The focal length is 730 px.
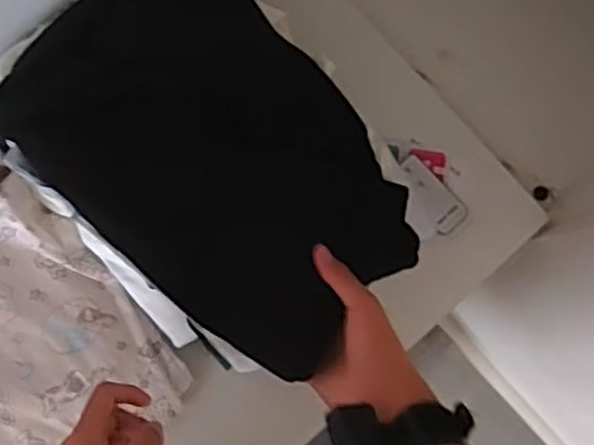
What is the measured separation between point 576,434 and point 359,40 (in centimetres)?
85.0

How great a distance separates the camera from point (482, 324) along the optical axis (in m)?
1.248

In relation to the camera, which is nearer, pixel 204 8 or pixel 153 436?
pixel 153 436

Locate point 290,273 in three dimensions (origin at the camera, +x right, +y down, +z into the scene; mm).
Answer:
(-8, 44, 657)

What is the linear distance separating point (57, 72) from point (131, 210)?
0.451ft

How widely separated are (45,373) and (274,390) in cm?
22.1

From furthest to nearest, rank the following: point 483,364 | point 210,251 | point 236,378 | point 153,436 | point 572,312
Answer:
1. point 483,364
2. point 572,312
3. point 236,378
4. point 210,251
5. point 153,436

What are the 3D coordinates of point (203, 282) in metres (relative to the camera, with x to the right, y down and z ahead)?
(-0.084, 0.052, 0.640)

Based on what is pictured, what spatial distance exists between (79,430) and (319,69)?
1.243ft

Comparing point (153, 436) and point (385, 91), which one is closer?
point (153, 436)

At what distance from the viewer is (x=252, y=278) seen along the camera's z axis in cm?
65.2

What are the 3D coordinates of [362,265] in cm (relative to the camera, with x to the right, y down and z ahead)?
(5.7, 3.7, 66.2)

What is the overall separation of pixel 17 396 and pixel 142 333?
4.95 inches

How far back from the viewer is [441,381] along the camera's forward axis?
4.801ft

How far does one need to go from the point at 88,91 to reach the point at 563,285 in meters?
0.713

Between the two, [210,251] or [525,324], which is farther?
[525,324]

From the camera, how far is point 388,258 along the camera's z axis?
26.47 inches

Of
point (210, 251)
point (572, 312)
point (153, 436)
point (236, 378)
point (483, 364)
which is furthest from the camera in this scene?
point (483, 364)

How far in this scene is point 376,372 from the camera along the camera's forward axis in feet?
1.896

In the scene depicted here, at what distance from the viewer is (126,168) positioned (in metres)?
0.631

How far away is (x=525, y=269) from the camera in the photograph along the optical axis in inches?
41.71

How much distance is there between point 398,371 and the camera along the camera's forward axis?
1.883 ft

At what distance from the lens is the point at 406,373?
0.573 m
